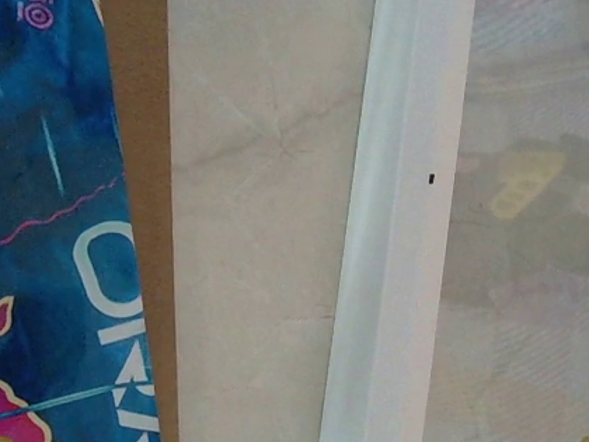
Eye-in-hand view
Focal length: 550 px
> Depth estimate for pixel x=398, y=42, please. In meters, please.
0.225 meters
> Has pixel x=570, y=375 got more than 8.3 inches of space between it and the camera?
Yes
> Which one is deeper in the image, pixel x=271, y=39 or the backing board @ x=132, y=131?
Pixel x=271, y=39
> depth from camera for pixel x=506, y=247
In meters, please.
0.298 meters
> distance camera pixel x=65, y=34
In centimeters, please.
15.9 centimeters
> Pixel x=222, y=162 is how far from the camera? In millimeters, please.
192 millimeters
